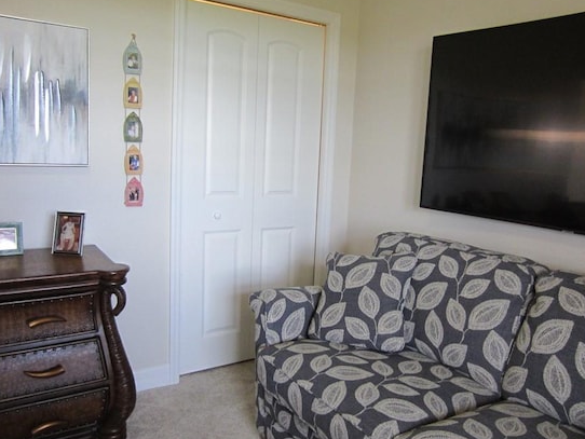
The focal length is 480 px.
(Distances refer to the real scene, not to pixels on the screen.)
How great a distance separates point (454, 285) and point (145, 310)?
1589 millimetres

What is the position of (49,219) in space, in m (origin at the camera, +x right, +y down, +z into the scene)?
(-1.14, 0.00, 2.26)

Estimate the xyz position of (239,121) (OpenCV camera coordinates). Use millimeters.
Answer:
(-308, -567, 2782)

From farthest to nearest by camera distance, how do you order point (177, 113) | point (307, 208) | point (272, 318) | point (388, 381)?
point (307, 208)
point (177, 113)
point (272, 318)
point (388, 381)

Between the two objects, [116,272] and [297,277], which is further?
[297,277]

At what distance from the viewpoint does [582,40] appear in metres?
1.84

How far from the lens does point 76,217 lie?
222cm

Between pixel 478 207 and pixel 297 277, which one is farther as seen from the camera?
pixel 297 277

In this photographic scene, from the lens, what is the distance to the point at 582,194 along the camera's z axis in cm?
189

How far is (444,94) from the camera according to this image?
2.40m

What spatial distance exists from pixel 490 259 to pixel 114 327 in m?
1.58

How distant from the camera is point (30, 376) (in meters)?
1.83

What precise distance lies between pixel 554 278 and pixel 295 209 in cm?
160

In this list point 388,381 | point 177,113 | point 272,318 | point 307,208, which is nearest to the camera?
point 388,381

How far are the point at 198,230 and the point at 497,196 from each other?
5.16 ft

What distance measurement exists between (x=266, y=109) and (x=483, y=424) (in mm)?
2001

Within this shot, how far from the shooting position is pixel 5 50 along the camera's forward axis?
207 centimetres

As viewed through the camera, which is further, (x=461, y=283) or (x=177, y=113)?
(x=177, y=113)

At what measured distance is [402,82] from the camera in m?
2.77

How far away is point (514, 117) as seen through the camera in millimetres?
2103

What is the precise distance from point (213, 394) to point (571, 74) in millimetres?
2258

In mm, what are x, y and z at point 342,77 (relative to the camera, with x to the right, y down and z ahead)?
(320, -908, 3065)

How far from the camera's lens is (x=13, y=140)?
2125mm
